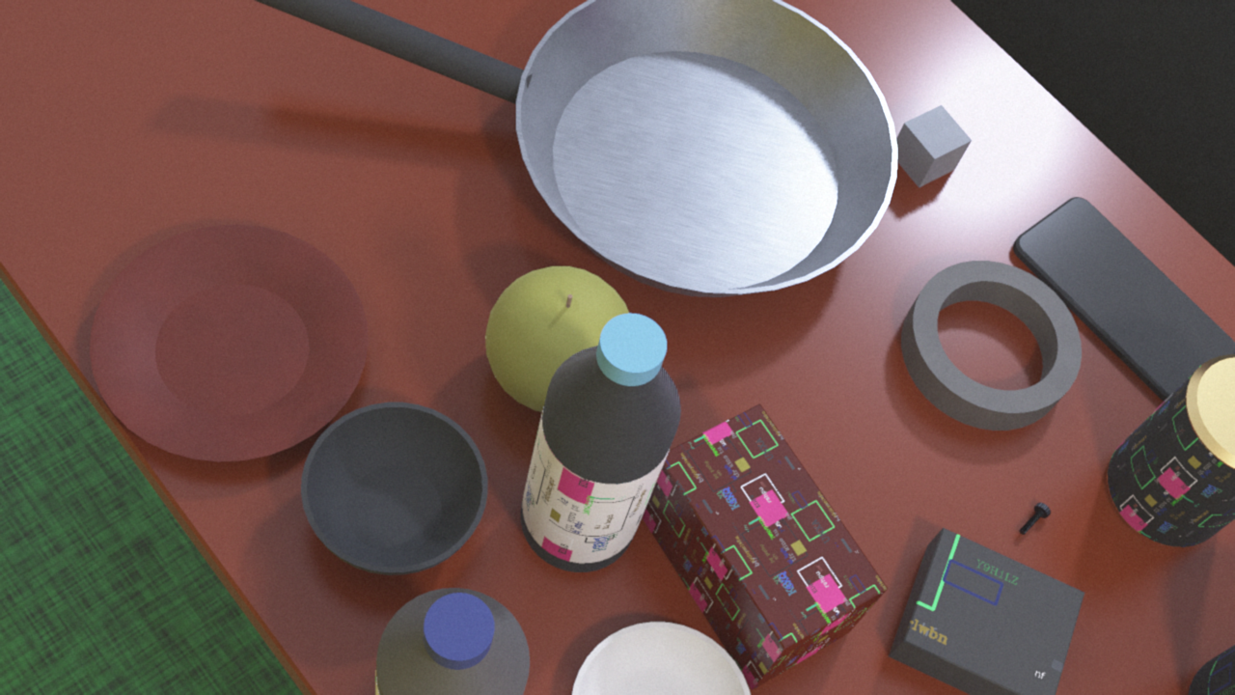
Question: Is pixel [1187, 679] at less than 1000 mm from the camera? (Y/N)
Answer: Y.

Question: Give me the depth of the plate @ [229, 343]. Give it in millimeters. A rough figure will do.
Answer: It's roughly 868 mm from the lens.

Question: The bolt @ [1039, 513] is less than 1900 mm from camera, true? (Y/N)
Answer: Y.

Question: Between the phone @ [1121, 295] and the can @ [1181, 461], which is nearer the lens?
Answer: That would be the can.

Question: Pixel [538, 392] — depth in millimeters? A rough figure will do.
Answer: Looks like 831 mm.

